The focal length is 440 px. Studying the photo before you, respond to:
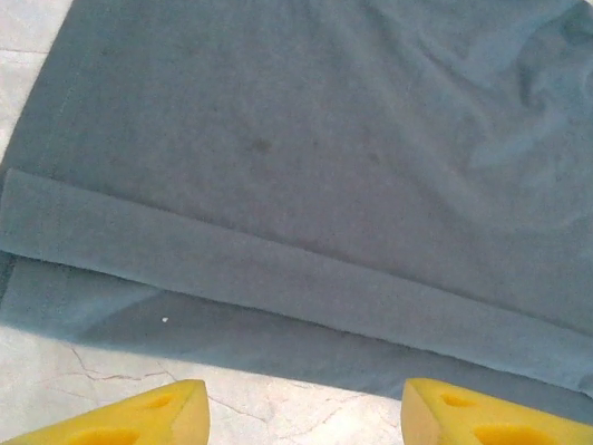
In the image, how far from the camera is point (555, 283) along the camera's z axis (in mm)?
327

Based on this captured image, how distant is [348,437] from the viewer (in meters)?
0.245

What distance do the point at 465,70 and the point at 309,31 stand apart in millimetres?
126

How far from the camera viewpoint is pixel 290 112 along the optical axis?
0.261 metres

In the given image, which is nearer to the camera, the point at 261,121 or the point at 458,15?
the point at 261,121

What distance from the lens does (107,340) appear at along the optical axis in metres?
0.206

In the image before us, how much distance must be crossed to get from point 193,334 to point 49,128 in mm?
121

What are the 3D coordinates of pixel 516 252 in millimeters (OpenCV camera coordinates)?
(161, 22, 316)

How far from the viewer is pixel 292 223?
25.2cm

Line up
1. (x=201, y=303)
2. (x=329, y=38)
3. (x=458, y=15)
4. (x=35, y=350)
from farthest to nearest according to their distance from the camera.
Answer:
(x=458, y=15) → (x=329, y=38) → (x=201, y=303) → (x=35, y=350)

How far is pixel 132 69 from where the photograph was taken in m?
0.229

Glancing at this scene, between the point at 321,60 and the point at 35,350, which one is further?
the point at 321,60

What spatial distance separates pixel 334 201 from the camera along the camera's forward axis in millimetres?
264

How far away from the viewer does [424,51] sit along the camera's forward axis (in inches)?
12.15

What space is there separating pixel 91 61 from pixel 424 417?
0.224m

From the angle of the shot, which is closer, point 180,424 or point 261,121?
point 180,424

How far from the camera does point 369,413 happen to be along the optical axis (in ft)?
0.827

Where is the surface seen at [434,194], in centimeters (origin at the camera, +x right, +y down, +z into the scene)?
(9.3, -1.9, 29.4)

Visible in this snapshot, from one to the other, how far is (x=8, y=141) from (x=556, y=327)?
36.1cm

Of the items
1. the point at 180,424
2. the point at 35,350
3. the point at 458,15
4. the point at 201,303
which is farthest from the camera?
the point at 458,15

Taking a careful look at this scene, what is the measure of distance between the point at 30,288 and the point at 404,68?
25.7 centimetres

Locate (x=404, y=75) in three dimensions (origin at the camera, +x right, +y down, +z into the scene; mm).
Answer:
(73, -100, 299)

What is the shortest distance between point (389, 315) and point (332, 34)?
179mm
